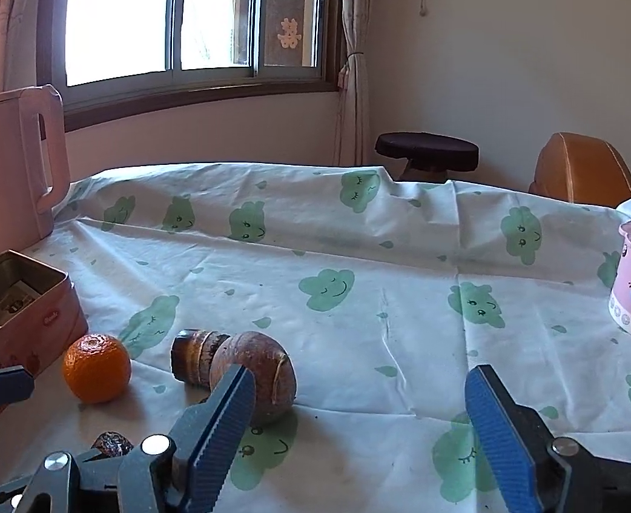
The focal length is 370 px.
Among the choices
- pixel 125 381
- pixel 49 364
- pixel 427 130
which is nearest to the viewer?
pixel 125 381

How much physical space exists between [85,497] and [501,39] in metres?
2.557

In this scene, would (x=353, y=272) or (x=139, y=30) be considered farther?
(x=139, y=30)

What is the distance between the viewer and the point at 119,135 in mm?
1176

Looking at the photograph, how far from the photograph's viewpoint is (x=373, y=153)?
95.76 inches

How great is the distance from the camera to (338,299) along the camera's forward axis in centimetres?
29.6

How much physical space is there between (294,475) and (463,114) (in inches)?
96.22

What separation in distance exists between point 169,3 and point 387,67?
1564 millimetres

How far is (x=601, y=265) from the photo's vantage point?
0.304m

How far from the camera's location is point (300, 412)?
7.68 inches

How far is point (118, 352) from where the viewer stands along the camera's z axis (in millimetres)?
198

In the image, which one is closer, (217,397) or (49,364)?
(217,397)

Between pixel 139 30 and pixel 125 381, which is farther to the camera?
pixel 139 30

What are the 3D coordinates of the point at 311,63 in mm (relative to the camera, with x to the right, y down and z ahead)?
(-51, -1198, 2103)

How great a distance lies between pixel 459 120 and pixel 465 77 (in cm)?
30.1

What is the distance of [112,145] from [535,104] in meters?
2.260

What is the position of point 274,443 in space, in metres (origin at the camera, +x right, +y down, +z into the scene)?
(-0.023, 0.097, 0.176)

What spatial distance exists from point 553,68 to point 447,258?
2.221 meters

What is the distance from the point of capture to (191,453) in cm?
7.3

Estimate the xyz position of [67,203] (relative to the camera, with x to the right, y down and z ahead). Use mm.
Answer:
(-377, -82, 467)

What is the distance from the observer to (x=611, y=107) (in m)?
1.588

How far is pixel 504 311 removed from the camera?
271mm

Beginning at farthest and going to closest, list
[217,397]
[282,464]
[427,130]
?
[427,130] → [282,464] → [217,397]
